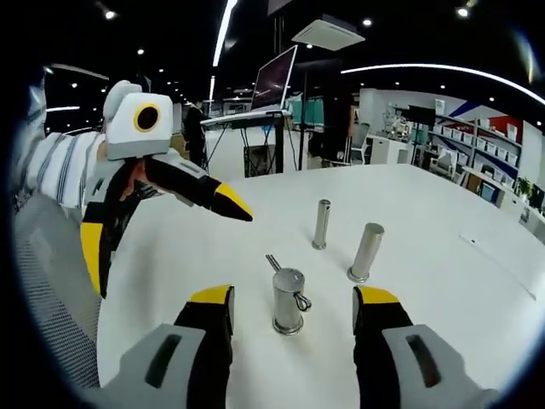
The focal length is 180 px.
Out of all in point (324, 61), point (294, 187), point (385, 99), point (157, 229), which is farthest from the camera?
point (385, 99)

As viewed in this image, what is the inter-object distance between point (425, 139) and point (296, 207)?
4516mm

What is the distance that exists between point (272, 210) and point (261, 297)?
0.179 metres

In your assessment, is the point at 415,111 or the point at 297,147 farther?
the point at 415,111

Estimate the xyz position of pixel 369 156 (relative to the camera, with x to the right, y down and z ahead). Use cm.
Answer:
(173.2, -106.0, 327.4)

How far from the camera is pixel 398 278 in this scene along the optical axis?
0.565 ft

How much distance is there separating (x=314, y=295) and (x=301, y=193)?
0.826 ft

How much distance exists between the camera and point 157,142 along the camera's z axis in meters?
0.144

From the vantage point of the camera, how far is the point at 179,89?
3743mm

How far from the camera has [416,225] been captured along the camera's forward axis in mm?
272

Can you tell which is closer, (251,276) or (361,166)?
(251,276)

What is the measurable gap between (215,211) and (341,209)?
0.755 feet

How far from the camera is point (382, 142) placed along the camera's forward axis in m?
2.896

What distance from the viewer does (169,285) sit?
6.24 inches

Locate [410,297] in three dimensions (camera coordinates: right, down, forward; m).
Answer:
(0.140, 0.099, 0.144)

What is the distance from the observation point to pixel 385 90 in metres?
4.267

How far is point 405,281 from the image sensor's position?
6.51 inches
